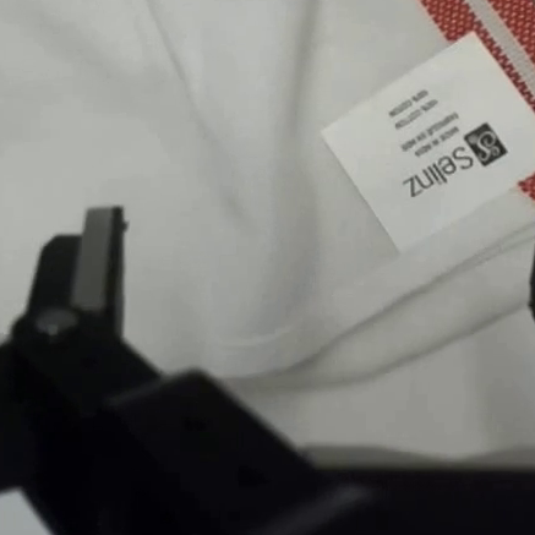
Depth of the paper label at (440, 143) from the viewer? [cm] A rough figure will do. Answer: It's 27 centimetres away.
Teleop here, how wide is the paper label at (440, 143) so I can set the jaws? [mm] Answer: Something like 55 millimetres.
